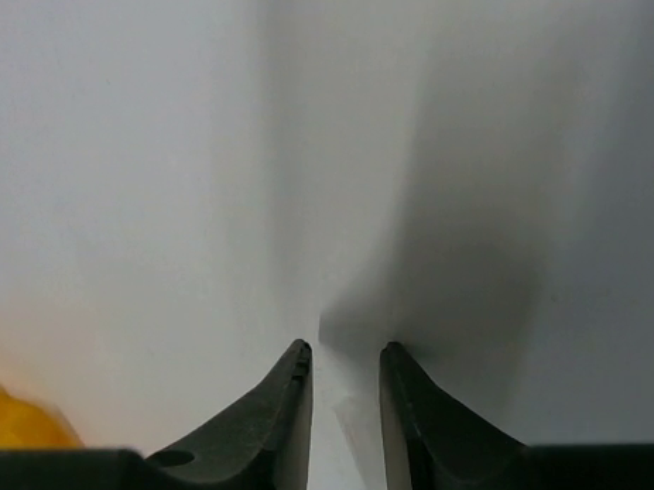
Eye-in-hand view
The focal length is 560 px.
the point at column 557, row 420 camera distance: 12.8cm.
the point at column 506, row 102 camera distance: 9.5cm.
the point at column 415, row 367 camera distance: 11.9cm.
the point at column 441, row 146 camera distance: 10.6cm.
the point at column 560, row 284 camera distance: 10.9cm.
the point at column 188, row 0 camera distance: 11.8cm.
